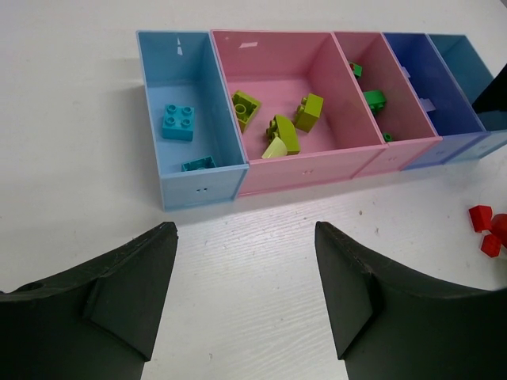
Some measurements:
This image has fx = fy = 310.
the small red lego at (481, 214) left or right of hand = right
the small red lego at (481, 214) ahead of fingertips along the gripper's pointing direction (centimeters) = 13.9
